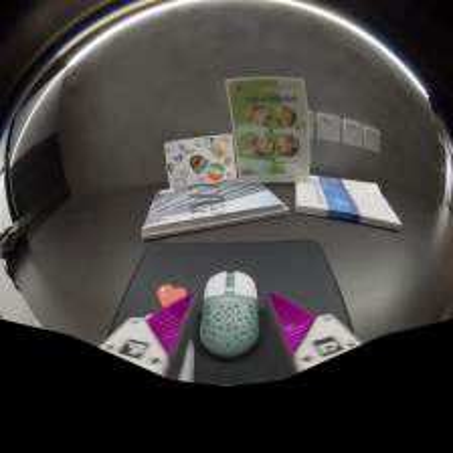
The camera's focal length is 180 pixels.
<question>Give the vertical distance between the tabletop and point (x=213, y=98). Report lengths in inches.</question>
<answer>10.8</answer>
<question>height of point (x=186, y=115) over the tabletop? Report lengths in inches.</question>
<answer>8.9</answer>
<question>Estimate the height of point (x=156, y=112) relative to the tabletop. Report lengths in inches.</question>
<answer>10.3</answer>
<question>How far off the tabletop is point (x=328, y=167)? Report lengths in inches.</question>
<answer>2.0</answer>
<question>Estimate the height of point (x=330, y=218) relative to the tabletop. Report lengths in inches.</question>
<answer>0.0</answer>
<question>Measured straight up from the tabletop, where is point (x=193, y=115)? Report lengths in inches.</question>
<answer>8.7</answer>
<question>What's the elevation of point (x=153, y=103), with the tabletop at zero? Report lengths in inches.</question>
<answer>11.8</answer>
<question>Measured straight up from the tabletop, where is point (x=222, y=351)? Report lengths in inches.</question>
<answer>1.0</answer>
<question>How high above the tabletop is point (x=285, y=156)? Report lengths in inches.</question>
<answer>3.6</answer>
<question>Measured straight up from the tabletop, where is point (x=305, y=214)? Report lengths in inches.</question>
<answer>0.0</answer>
